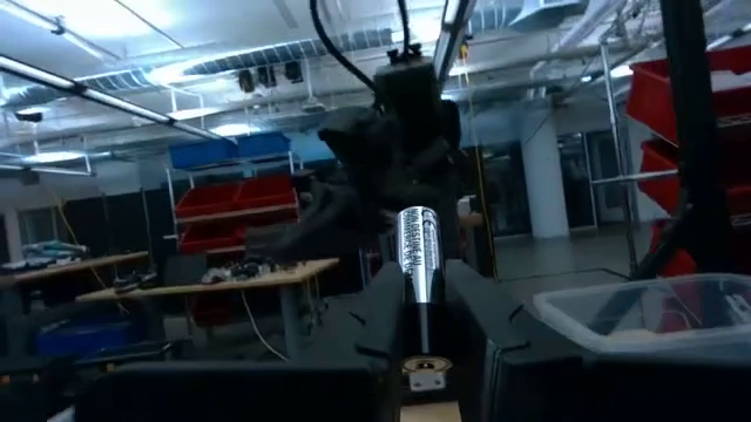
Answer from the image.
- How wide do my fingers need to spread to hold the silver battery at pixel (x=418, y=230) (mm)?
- 13 mm.
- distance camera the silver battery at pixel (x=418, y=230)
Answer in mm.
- 113 mm.
